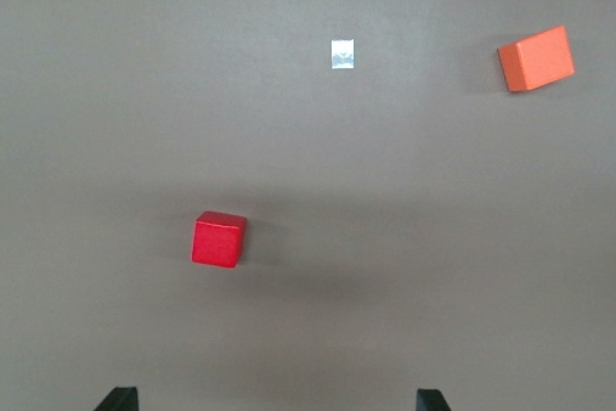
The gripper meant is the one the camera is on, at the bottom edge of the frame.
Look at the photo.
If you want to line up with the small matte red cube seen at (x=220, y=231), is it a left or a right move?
Left!

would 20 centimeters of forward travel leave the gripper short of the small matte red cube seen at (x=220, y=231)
Yes.

